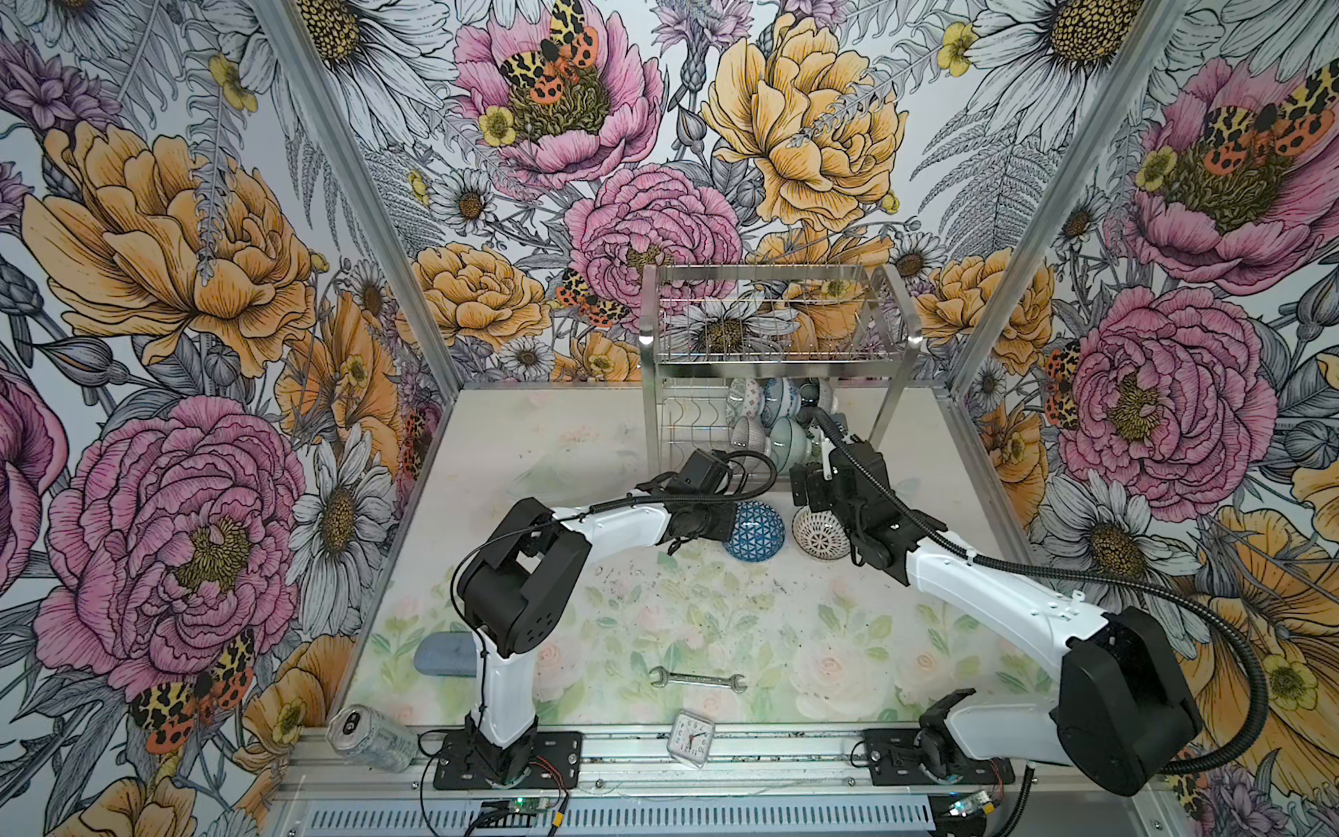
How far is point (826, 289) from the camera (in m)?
1.08
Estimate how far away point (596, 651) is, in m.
0.85
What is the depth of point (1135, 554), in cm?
80.1
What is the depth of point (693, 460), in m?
0.77
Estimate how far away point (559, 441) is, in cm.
111.7
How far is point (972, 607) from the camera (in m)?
0.54
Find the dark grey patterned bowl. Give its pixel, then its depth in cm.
(807, 395), 114.1 cm
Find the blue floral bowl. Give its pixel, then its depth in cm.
(776, 388), 113.5 cm
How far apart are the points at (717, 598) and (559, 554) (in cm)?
47.4
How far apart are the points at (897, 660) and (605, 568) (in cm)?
50.5
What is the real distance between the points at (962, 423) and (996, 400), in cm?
10.2
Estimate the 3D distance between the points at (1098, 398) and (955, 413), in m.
0.37
